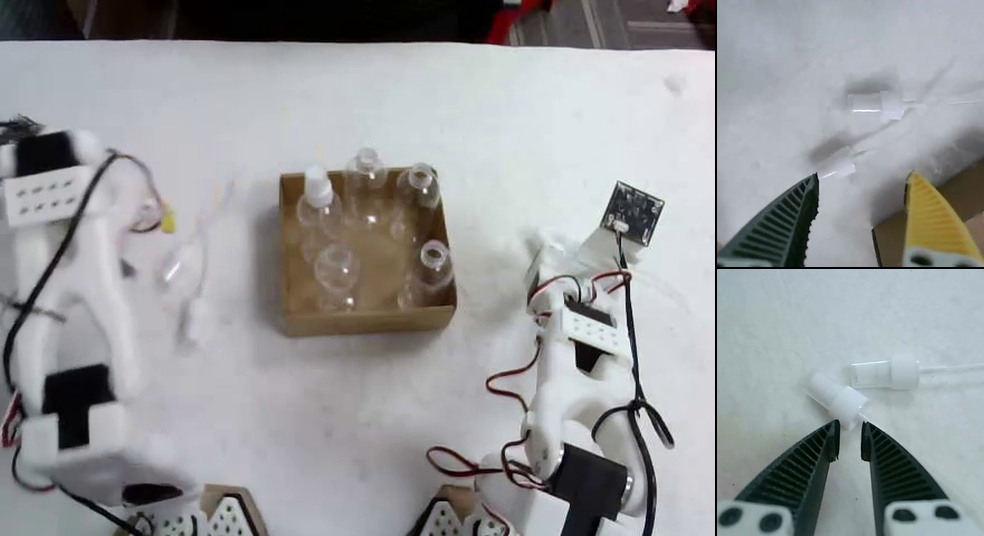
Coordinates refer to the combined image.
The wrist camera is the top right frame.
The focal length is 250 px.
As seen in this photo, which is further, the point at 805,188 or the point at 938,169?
the point at 938,169

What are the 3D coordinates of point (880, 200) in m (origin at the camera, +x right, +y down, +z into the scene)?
(0.028, 0.064, 0.243)

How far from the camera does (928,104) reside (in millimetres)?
213

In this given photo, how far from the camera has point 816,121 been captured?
8.17 inches

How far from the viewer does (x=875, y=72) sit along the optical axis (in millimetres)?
198

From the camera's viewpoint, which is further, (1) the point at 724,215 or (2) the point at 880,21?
(1) the point at 724,215

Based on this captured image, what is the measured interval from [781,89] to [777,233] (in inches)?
5.21

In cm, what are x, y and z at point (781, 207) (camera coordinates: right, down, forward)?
(-2.7, 2.9, 9.7)

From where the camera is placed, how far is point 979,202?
19.3 centimetres

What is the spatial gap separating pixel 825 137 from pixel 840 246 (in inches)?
4.86

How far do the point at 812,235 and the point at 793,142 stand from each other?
0.103m

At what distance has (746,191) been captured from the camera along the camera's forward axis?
0.738ft

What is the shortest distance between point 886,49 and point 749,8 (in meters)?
0.103

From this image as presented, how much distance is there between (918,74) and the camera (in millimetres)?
203

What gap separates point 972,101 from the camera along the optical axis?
21.6 cm

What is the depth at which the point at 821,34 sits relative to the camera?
18.4cm

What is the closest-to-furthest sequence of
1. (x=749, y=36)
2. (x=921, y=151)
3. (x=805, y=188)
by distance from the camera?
(x=805, y=188), (x=749, y=36), (x=921, y=151)
